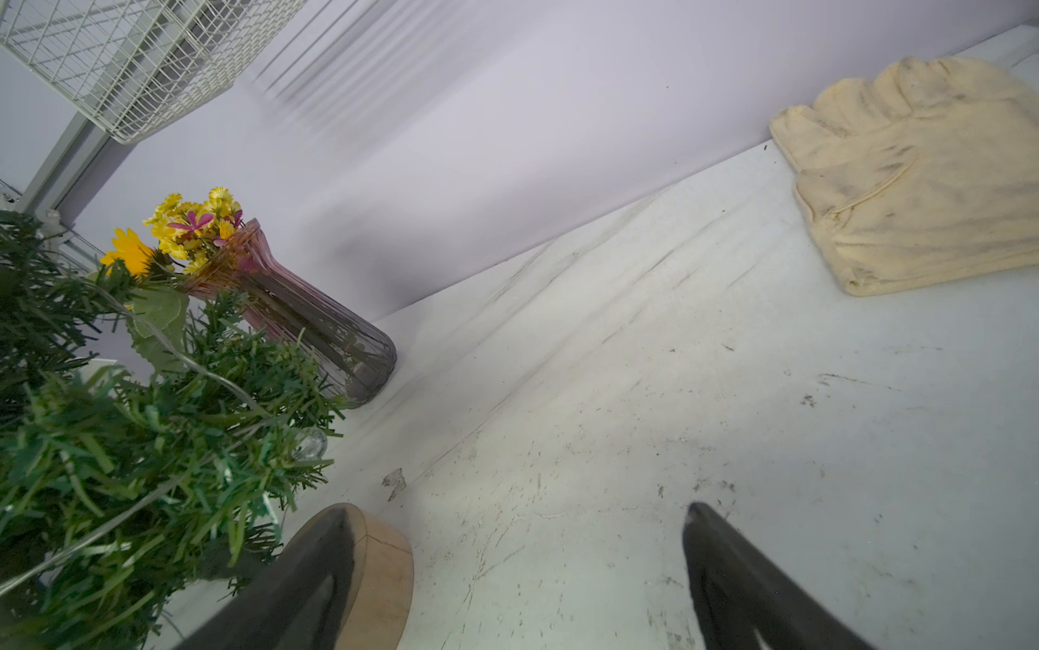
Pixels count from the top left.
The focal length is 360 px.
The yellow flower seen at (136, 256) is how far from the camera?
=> 32.5 centimeters
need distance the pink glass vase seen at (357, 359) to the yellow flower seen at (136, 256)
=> 21.2 centimeters
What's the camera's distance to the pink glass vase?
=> 43.8 centimeters
